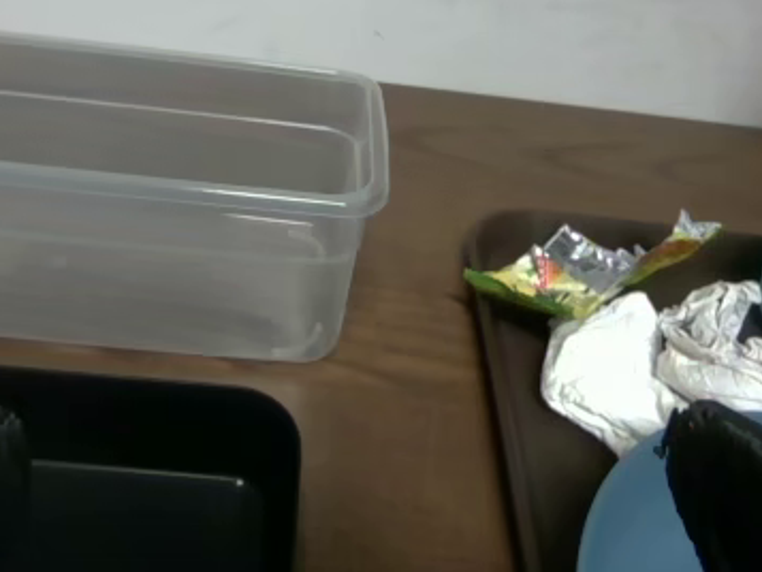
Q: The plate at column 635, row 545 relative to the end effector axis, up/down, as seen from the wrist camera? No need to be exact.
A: down 0.14 metres
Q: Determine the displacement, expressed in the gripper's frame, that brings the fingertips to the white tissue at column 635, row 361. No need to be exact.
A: right 0.13 metres, down 0.13 metres, forward 0.18 metres
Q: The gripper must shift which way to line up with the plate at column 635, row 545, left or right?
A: right
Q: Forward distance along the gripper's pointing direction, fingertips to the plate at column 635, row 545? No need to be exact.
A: 0.09 metres
